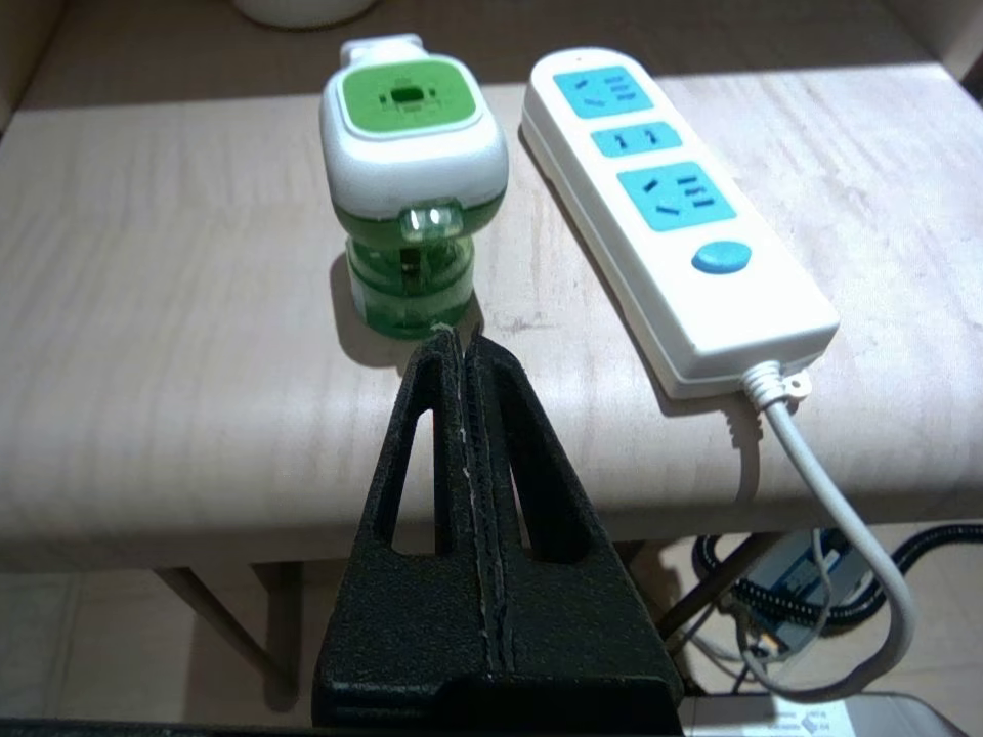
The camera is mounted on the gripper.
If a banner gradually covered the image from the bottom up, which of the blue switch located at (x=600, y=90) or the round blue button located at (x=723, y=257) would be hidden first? the round blue button
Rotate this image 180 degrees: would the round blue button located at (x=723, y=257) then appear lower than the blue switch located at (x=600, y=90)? no
